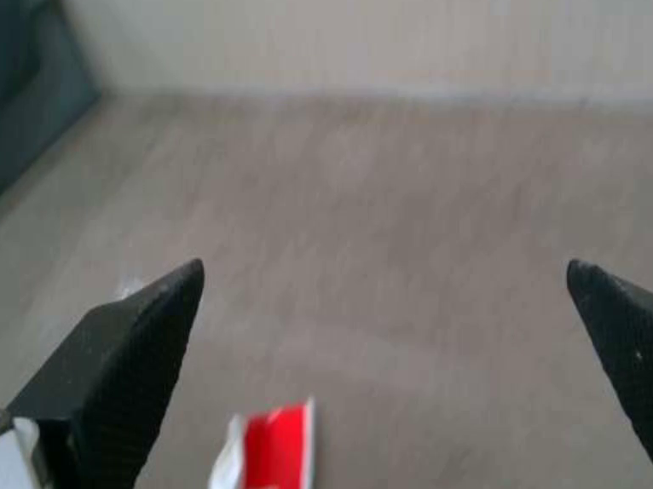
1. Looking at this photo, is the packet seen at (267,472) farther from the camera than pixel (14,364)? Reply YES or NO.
NO.
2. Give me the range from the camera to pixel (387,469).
Approximately 34.3 cm.
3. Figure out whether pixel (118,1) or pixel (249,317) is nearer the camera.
Pixel (249,317).
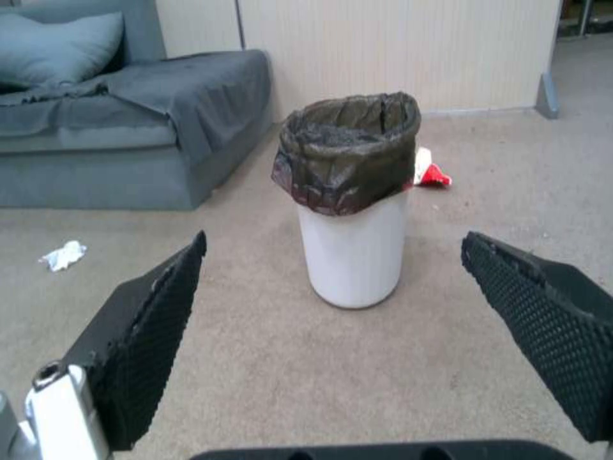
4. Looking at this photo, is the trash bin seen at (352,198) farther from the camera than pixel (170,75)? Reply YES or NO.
NO.
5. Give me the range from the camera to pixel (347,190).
Approximately 47.9 cm.
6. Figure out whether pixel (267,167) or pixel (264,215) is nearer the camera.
Pixel (264,215).
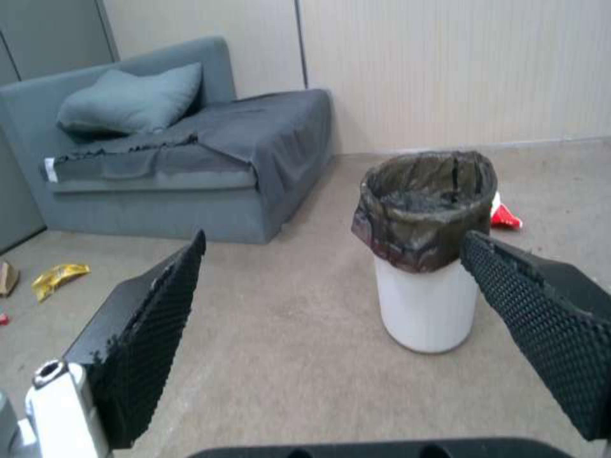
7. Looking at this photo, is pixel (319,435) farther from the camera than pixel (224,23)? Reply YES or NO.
NO.
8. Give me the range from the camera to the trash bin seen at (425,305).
Approximately 58.9 cm.
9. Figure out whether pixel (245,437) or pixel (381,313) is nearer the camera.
Pixel (245,437).
